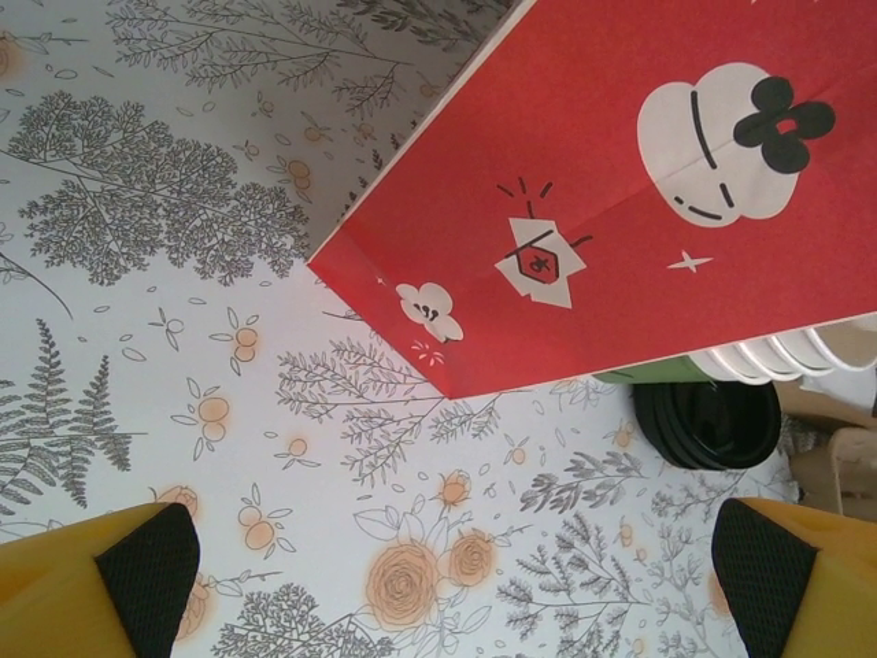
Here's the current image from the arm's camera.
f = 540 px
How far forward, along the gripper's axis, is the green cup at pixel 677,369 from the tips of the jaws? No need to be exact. 0.18 meters
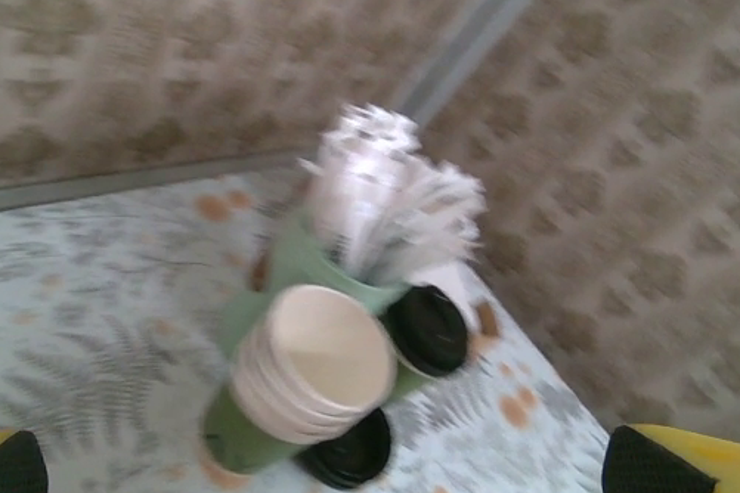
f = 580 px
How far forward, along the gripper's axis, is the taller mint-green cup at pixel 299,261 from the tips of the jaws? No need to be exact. 0.30 meters
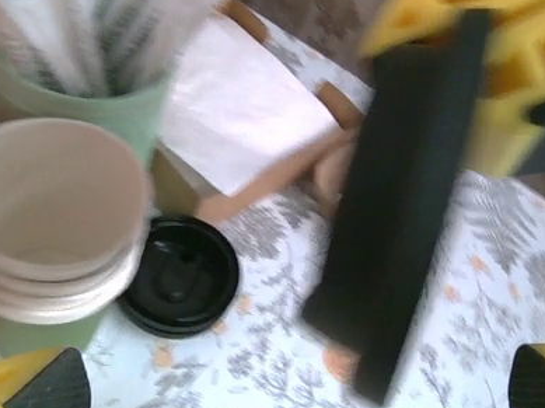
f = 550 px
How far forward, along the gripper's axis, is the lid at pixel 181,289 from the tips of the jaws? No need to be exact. 0.25 meters
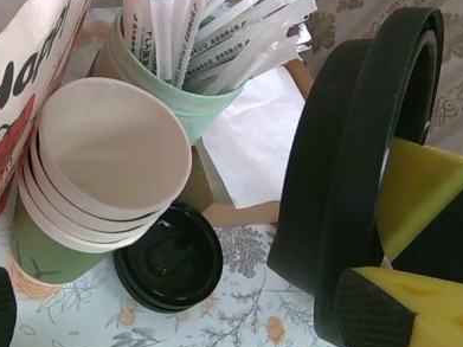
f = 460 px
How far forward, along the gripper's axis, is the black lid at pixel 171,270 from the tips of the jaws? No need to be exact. 0.21 meters
